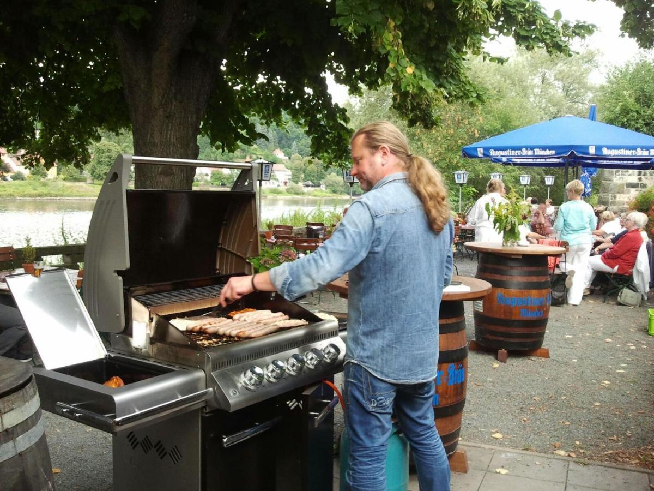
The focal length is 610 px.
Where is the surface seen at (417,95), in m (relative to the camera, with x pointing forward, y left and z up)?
(7.01, -1.04, 1.71)

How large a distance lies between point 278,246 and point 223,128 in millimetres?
2554

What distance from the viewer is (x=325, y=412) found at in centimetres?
290

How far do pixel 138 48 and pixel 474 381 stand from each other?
5193mm

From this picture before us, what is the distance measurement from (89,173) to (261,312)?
10.2 metres

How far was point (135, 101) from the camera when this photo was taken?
703cm

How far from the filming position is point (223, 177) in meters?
8.23

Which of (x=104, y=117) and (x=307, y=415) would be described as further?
(x=104, y=117)

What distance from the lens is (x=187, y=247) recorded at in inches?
128

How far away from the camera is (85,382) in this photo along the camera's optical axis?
228 centimetres

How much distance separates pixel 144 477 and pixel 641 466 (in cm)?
317

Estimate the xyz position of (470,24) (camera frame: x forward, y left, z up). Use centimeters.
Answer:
(746, -175, 269)

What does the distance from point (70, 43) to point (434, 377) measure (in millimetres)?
7351

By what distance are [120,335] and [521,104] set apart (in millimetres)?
38881

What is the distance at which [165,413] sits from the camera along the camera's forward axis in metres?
2.23

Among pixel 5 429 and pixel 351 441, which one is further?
pixel 351 441

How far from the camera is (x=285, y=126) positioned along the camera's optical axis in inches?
434

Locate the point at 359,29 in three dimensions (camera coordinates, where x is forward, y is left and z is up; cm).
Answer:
(607, -33, 213)

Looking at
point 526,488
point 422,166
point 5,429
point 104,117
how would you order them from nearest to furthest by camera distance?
point 5,429, point 422,166, point 526,488, point 104,117

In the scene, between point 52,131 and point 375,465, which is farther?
point 52,131

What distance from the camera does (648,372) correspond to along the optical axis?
6.16 meters

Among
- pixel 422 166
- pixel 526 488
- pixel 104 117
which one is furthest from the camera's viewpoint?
pixel 104 117

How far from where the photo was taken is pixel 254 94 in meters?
10.1
